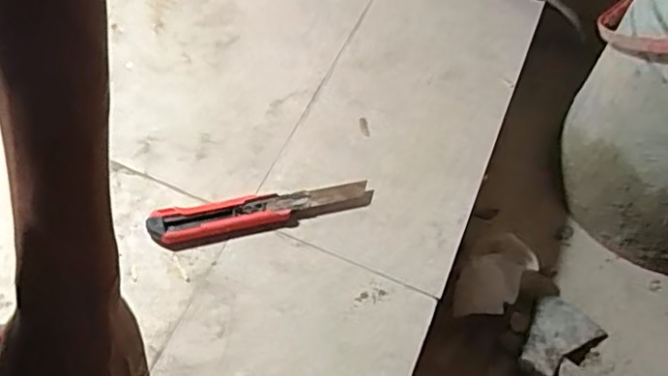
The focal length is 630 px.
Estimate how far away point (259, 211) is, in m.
0.59
